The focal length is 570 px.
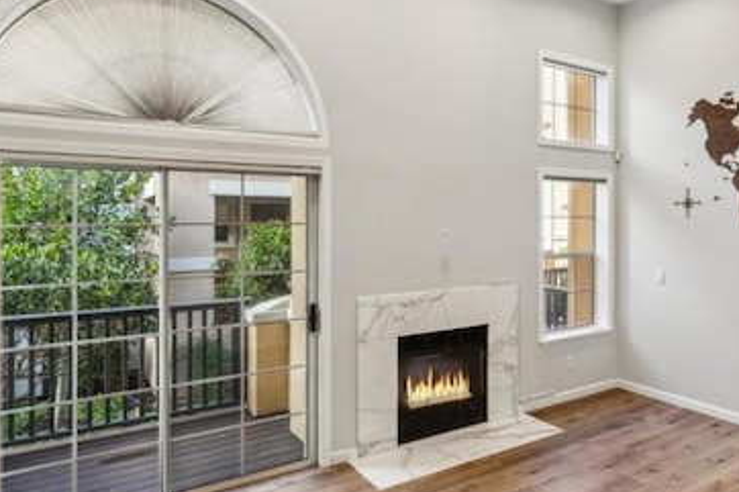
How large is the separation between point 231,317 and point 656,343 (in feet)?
12.4

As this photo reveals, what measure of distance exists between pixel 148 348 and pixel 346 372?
4.12 feet

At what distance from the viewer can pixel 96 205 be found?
3544 mm

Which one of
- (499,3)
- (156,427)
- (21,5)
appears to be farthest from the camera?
(499,3)

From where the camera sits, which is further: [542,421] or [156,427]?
[542,421]

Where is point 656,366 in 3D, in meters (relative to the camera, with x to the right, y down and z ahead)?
(2.73, 1.15, 5.04)

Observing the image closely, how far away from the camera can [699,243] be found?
462 centimetres

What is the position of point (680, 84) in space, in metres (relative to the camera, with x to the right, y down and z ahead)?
(2.82, -1.47, 4.73)

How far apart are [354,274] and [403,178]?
2.63ft

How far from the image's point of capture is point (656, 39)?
4.95 m

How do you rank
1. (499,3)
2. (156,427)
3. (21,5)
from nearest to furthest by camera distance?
(21,5)
(156,427)
(499,3)

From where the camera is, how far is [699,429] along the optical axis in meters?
4.27

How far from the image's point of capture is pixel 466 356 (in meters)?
4.64

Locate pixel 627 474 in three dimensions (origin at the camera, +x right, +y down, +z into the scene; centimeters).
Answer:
(176, 155, 364)

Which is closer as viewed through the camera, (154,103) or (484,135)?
(154,103)

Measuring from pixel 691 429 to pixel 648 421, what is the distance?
34 centimetres

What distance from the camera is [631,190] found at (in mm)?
5242

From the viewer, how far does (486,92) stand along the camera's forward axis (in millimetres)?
4611

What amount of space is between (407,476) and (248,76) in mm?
2821

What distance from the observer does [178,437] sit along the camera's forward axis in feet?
12.4

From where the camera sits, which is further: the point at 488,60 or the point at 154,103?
the point at 488,60

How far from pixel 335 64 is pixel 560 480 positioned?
3.20 m

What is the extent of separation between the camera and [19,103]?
3344 millimetres
